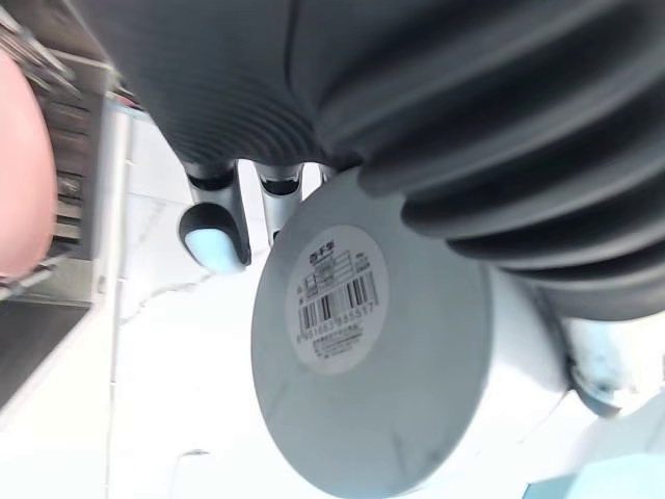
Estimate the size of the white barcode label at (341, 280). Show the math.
True span ≈ 4.4 cm
Opposite edges: (319, 371), (355, 228)
Apparent span = √((355 − 319)² + (371 − 228)²) = 147 px
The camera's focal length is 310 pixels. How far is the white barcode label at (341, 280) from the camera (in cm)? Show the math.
Depth = focal length × true span / apparent span = 310 × 4.4 / 147 = 9.3 cm
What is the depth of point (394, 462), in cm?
7.2
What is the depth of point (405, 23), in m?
0.042
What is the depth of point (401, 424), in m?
0.072
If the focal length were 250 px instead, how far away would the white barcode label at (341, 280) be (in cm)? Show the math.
Depth = focal length × true span / apparent span = 250 × 4.4 / 147 = 7.5 cm
